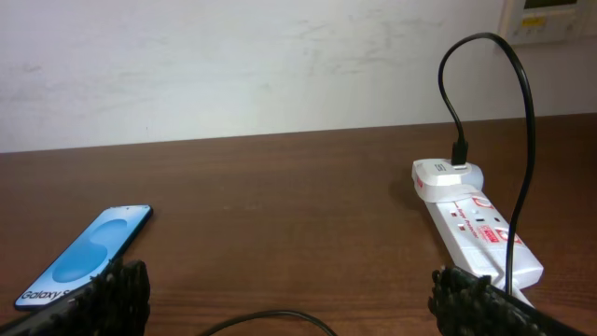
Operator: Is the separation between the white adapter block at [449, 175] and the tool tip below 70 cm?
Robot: Yep
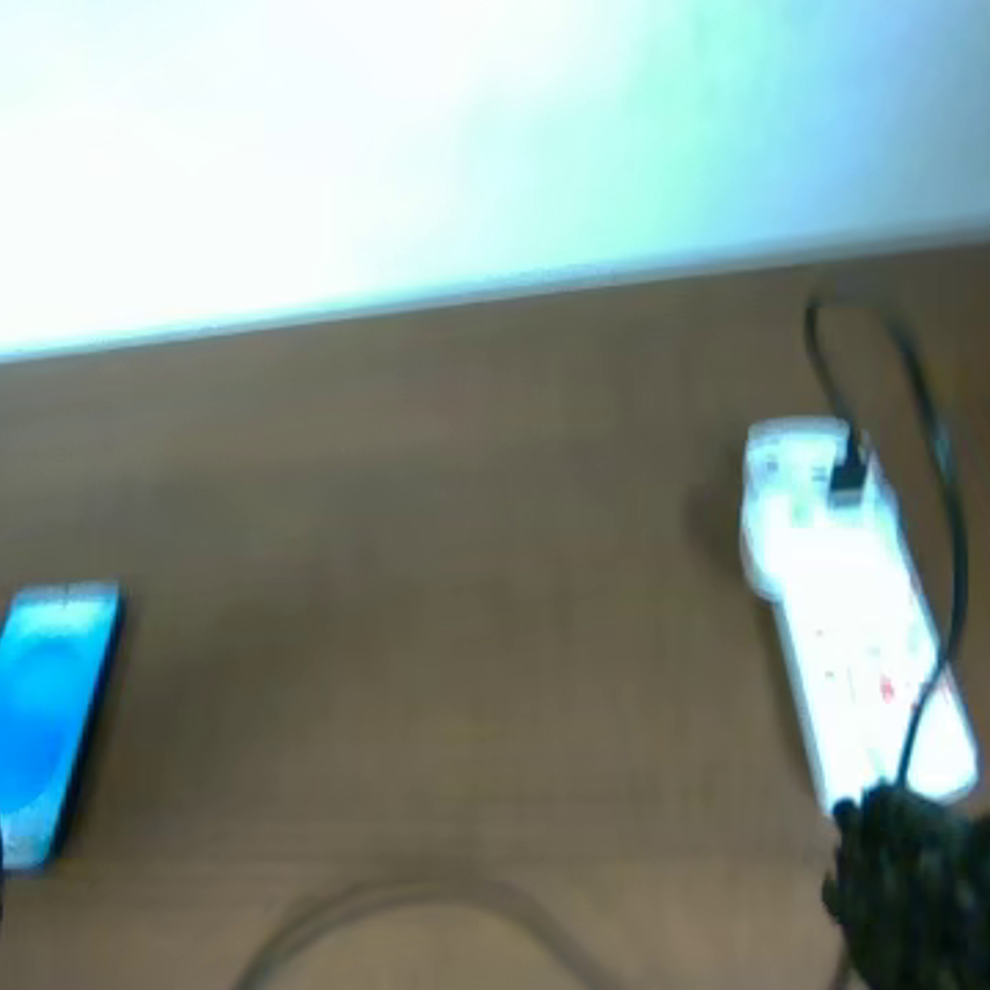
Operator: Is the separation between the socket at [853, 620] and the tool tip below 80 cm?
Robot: Yep
